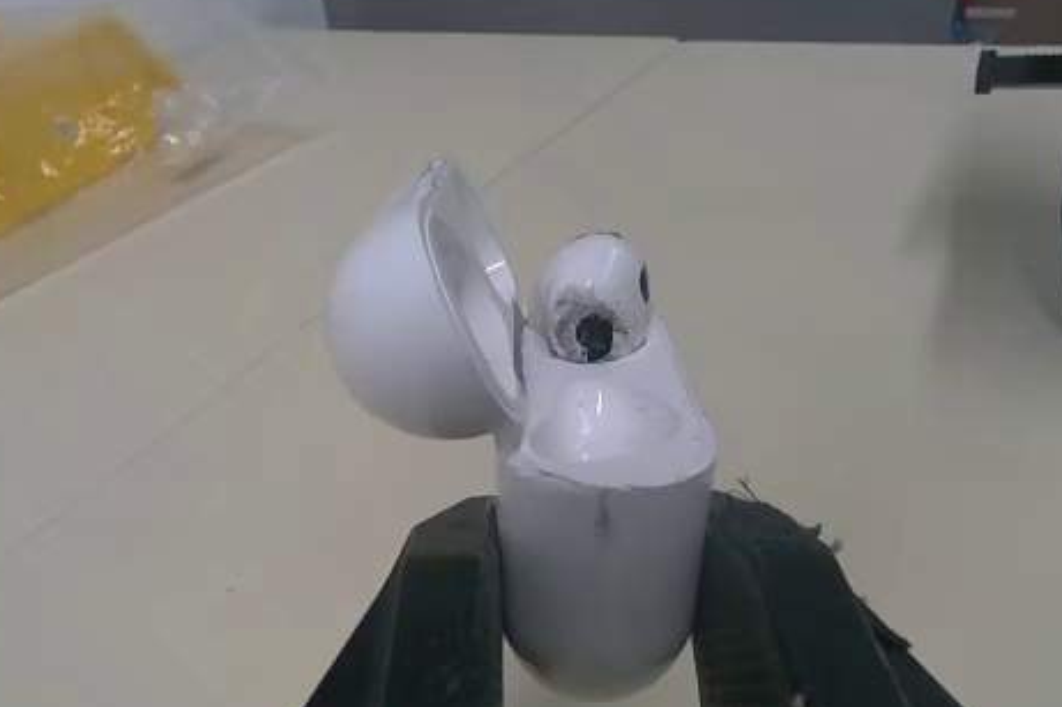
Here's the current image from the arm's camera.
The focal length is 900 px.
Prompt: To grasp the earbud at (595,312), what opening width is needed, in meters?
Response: Approximately 0.01m

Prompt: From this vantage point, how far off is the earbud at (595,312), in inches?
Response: Approximately 3in

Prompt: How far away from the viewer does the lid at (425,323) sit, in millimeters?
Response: Approximately 75mm

